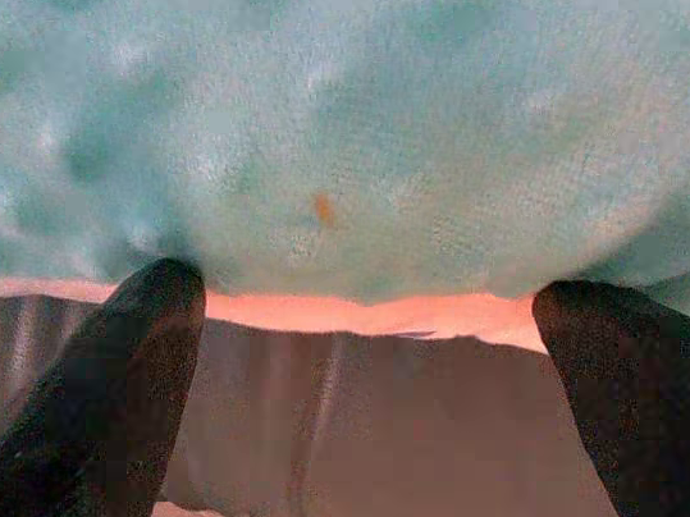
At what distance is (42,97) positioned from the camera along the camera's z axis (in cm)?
7.4

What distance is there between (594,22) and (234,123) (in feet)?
0.15

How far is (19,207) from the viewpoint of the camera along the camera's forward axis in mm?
87

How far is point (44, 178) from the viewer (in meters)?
0.08

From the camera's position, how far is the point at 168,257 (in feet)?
0.29

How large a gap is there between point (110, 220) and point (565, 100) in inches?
2.86

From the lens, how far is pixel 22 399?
0.197ft

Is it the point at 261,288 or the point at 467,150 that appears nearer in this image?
the point at 467,150

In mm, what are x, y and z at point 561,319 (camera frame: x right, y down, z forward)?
(37, 10, 88)

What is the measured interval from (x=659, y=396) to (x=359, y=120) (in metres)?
0.05

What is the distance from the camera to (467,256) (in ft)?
0.26

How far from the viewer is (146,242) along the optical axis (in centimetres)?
8.8

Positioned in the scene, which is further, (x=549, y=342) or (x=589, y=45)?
(x=549, y=342)

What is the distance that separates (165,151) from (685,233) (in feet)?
0.25

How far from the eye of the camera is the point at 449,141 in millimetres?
67

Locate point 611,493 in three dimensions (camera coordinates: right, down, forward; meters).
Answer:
(0.040, 0.035, 0.079)

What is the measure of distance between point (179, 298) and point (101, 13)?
0.04m

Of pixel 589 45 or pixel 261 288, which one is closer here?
pixel 589 45

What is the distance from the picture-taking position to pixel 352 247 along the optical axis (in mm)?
80

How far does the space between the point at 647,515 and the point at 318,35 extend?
0.257 feet

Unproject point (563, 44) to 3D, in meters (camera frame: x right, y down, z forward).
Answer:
(0.026, -0.025, 0.061)
